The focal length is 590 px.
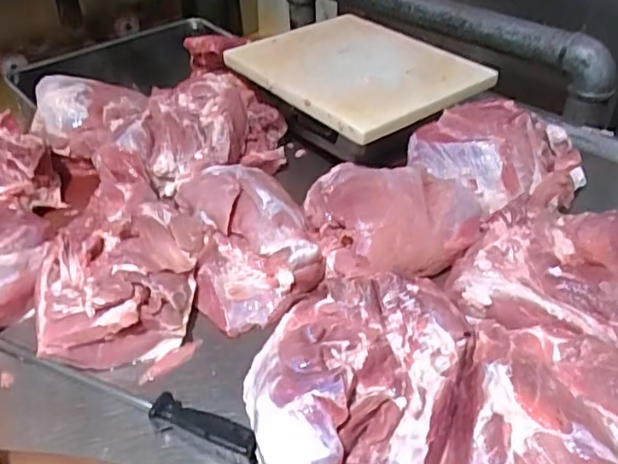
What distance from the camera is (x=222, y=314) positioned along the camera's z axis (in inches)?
28.16

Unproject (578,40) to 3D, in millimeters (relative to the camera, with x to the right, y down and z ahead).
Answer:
(738, -525, 1613)

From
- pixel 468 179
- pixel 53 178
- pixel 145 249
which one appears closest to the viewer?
pixel 145 249

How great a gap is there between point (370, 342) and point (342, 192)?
0.243m

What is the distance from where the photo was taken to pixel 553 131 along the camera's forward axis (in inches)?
35.12

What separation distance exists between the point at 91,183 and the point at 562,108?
1.327m

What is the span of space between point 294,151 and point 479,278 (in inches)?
17.65

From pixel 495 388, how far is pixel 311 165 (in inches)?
21.90

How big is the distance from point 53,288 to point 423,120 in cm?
57.0

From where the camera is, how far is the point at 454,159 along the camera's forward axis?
835 millimetres

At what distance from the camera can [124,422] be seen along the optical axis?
629 mm

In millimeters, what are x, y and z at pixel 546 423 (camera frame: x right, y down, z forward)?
(221, 178, 547)

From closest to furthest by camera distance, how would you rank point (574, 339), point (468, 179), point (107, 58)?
point (574, 339) → point (468, 179) → point (107, 58)

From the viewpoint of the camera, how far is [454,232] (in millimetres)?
753

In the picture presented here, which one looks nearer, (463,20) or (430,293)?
(430,293)

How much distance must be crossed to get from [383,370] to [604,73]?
1365 millimetres

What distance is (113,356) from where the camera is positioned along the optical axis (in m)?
0.675

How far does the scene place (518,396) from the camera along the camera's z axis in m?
0.561

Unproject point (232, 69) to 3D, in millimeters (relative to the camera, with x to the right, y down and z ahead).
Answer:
(-137, -291, 1051)

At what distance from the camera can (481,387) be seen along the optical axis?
1.860ft

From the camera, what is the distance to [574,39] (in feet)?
5.297

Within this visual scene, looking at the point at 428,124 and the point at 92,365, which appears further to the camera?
the point at 428,124

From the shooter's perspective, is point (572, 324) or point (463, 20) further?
point (463, 20)
